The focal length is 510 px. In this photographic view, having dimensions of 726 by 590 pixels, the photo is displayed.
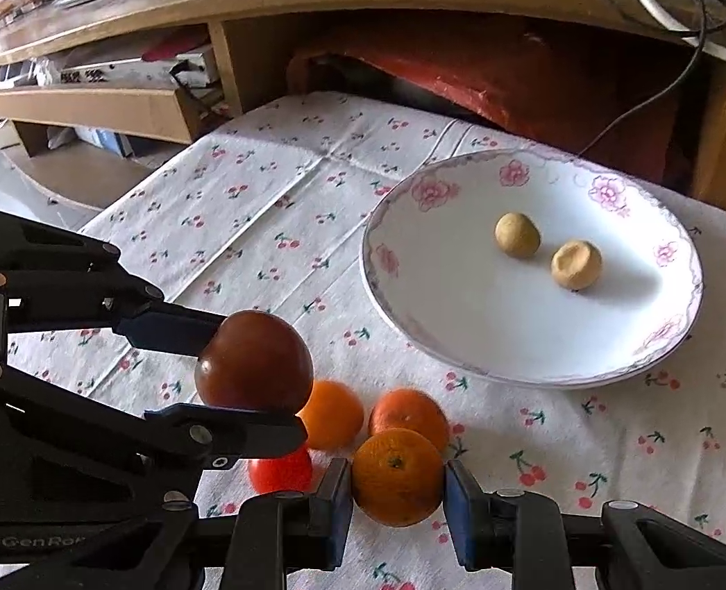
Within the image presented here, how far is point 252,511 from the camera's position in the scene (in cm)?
9.0

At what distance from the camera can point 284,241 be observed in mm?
330

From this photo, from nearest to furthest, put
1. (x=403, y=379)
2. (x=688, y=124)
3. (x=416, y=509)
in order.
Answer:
1. (x=416, y=509)
2. (x=403, y=379)
3. (x=688, y=124)

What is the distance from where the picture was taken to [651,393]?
220 mm

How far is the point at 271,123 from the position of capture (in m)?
0.439

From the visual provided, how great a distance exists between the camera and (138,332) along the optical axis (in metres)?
0.171

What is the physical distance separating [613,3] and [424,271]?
0.198m

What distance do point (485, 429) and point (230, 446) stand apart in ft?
0.401

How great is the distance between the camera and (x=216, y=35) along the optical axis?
41.3cm

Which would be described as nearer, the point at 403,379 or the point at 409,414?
the point at 409,414

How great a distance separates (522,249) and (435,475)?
0.571ft

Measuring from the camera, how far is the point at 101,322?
166 millimetres

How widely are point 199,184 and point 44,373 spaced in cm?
18.8

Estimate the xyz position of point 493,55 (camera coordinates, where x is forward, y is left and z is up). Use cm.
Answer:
(38.7, -10.4, 20.1)

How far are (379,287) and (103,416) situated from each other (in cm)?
16.0

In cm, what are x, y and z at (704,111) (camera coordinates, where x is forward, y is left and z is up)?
(40.2, -32.9, 19.1)

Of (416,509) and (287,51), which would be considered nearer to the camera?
(416,509)

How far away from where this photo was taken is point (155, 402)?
0.832 feet

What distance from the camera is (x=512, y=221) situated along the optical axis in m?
0.275

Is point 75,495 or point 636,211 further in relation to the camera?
point 636,211

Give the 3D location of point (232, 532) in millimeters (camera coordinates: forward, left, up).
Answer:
(85, 25, -43)

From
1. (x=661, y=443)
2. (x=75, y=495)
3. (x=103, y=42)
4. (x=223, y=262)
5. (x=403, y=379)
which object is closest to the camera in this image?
(x=75, y=495)
